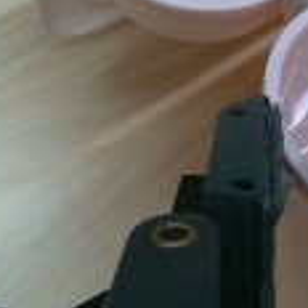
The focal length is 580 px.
Looking through the camera, the point at (25, 128) is about 24 cm away.
The distance between the camera and the point at (78, 97) comes out to 25 cm.
The point at (27, 227) is at a depth of 23 cm.
In this photo, of the point at (179, 269) and the point at (171, 48), the one closer to the camera is the point at (179, 269).
